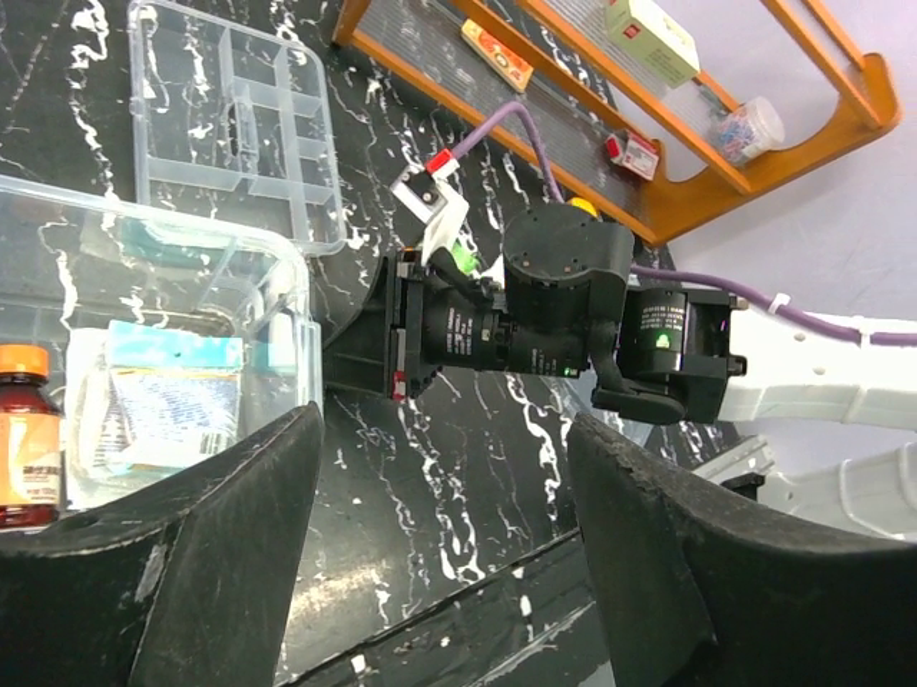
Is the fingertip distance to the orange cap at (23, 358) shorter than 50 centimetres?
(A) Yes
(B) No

(A)

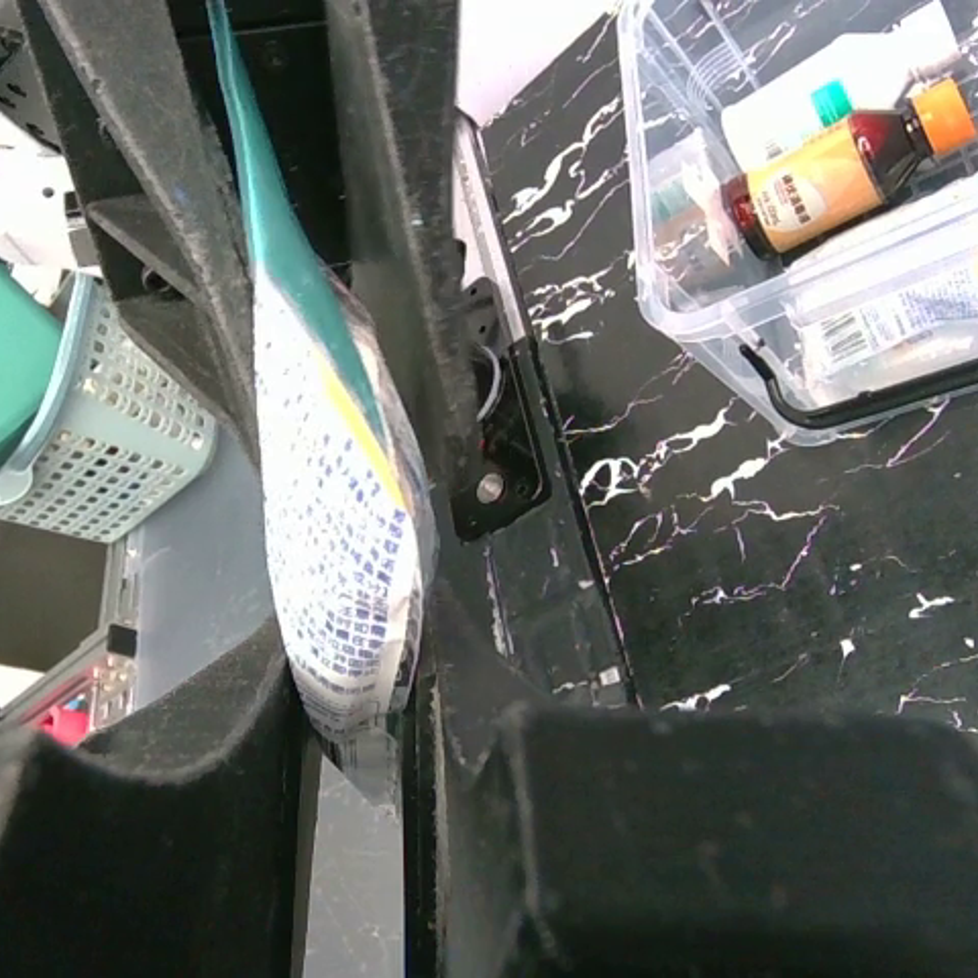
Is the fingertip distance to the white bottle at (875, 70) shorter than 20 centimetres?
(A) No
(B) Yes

(A)

